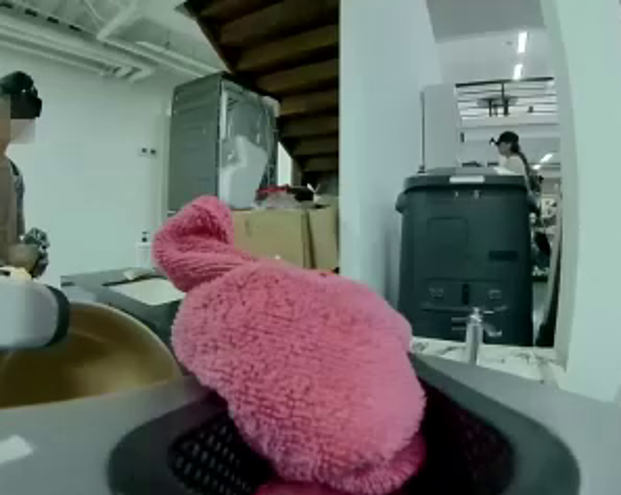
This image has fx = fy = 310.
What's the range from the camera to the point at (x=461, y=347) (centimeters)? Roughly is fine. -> 84 cm from the camera.
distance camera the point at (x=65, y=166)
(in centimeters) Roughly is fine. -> Somewhere near 255 cm.
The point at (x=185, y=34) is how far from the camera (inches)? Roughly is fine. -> Looks like 90 in.
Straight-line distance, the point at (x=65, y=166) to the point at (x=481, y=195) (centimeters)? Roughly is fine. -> Roughly 333 cm in a straight line.
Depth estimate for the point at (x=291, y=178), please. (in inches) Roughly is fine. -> The camera is 139 in from the point at (x=291, y=178).
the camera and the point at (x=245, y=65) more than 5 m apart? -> No
